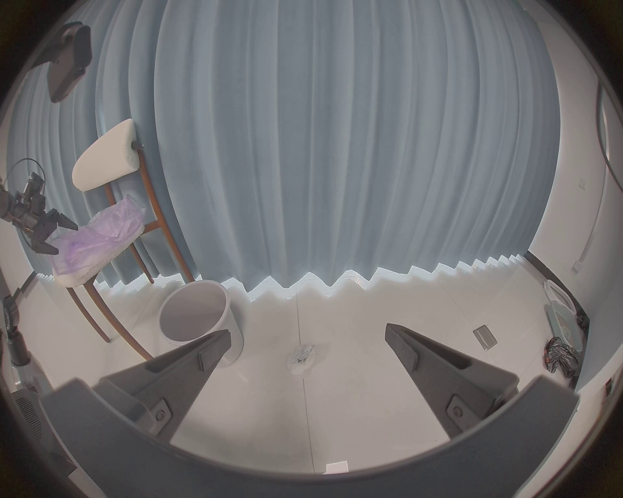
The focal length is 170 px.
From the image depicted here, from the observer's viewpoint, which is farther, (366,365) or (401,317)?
(401,317)

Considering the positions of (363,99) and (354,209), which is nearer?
(363,99)

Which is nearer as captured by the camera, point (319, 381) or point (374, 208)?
point (319, 381)

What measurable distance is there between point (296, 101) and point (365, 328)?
31.98 inches

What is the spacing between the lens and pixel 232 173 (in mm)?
487

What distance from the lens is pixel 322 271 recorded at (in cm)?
76.4

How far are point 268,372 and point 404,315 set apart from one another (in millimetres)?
577

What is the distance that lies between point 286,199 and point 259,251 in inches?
10.71

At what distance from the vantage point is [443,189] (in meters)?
0.575

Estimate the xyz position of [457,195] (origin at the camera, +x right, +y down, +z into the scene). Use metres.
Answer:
(0.664, -0.244, 0.590)

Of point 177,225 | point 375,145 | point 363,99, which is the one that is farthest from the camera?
point 177,225

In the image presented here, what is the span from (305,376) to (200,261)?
24.17 inches

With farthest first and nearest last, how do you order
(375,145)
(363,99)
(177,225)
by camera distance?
1. (177,225)
2. (375,145)
3. (363,99)

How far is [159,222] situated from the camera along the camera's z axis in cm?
52.0

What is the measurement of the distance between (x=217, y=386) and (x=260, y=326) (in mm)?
270

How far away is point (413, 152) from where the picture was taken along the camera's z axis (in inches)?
19.21

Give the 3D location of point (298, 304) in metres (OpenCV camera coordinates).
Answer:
(-0.050, 0.237, 0.708)

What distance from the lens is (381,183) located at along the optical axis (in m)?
0.561

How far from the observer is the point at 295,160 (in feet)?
1.651

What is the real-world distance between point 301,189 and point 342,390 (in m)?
0.675

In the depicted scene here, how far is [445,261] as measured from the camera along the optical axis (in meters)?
0.813

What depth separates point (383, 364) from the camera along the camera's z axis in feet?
1.563

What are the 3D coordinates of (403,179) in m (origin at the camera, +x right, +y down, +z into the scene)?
(0.343, -0.258, 0.544)
